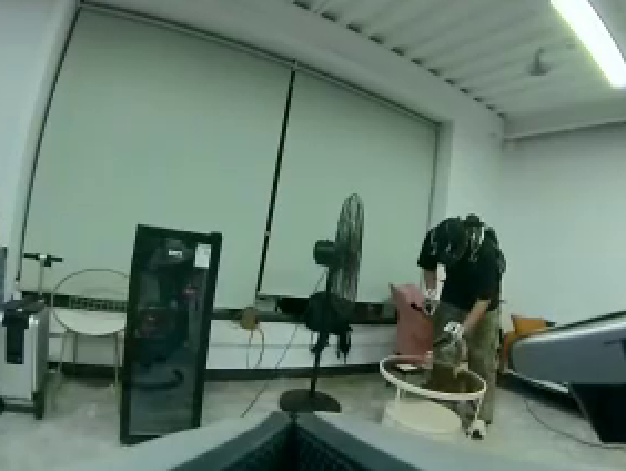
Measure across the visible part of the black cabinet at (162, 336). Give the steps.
True size ≈ 38.8 cm
Edge pixels: (125, 332), (209, 342)
Apparent size = sqrt((209 - 125)^2 + (342 - 332)^2) = 85 px
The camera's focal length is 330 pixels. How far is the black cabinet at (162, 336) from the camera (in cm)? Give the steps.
Distance = focal length * true size / apparent size = 330 * 38.8 / 85 = 150.6 cm
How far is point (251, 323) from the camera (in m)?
2.540
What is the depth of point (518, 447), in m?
1.675
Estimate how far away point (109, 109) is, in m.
2.144
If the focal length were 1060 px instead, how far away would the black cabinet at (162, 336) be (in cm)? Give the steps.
Distance = focal length * true size / apparent size = 1060 * 38.8 / 85 = 483.9 cm
